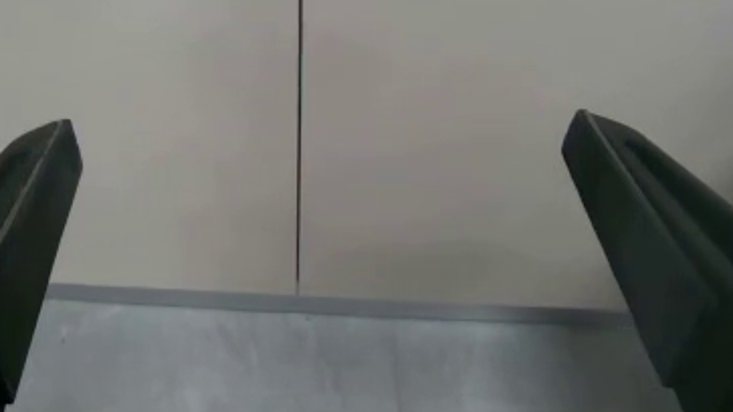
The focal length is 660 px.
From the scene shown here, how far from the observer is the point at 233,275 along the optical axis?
0.661m

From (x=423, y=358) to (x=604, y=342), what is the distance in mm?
215

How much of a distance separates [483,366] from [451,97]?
0.374m

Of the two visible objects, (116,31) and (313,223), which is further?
(313,223)

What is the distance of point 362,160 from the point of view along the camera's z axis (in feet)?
1.819

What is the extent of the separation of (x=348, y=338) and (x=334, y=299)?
4.7 centimetres

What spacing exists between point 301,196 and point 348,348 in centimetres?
25.2

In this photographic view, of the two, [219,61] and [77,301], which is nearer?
[219,61]

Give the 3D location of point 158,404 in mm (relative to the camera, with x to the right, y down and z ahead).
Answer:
(-229, 218, 708)

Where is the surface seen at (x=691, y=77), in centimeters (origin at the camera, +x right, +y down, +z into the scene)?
(23.6, -9.6, 51.2)

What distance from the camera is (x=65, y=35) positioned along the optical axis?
1.476ft

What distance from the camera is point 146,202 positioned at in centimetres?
58.1

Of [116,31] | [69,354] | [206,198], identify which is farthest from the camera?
[69,354]

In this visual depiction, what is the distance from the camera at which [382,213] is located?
60.2 cm

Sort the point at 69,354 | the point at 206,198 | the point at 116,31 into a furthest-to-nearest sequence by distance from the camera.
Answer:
the point at 69,354 → the point at 206,198 → the point at 116,31

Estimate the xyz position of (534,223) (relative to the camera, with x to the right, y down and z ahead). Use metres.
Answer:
(0.149, 0.014, 0.623)

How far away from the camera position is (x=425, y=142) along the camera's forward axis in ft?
1.782

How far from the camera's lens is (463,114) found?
0.524m

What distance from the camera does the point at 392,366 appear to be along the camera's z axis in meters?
0.757

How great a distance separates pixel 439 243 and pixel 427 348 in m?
0.187

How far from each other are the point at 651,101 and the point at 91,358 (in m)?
0.623

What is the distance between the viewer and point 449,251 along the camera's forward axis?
0.647m

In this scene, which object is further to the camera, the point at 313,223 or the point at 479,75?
the point at 313,223
